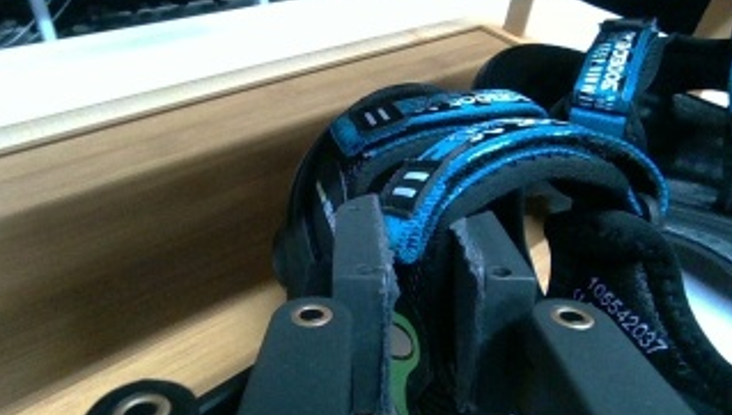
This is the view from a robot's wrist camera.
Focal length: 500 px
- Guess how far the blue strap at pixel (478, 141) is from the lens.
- That's 3.8 in.
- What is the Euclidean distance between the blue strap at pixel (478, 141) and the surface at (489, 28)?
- Just about 13.7 in.
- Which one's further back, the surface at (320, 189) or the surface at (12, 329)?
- Looks like the surface at (12, 329).
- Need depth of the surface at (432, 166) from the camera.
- I'd estimate 3.8 in.
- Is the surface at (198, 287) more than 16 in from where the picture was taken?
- Nope
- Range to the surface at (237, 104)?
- It's 11.5 in away.
